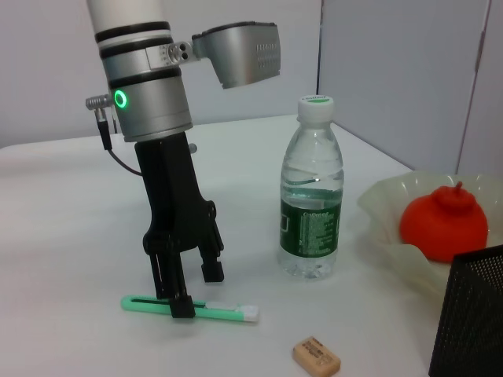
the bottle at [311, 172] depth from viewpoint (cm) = 42.8
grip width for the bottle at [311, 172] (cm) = 5.7
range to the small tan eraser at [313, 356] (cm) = 36.8
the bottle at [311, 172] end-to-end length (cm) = 17.9
